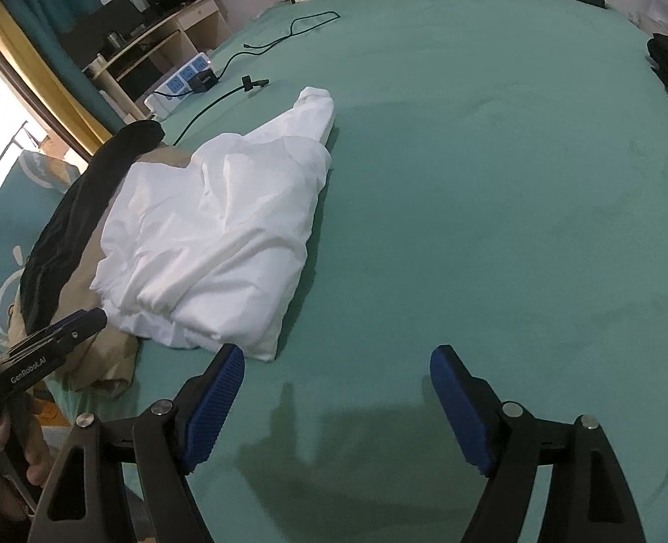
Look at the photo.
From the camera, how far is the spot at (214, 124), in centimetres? ~38.4 centimetres.
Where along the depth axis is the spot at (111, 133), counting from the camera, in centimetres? ~101.6 centimetres.
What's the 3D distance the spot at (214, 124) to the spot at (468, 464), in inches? ~19.4 inches.
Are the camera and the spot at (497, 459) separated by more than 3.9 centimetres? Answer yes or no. Yes.
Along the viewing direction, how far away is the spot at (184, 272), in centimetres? ~17.3 centimetres.
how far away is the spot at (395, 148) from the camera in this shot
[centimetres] ~23.6 centimetres.
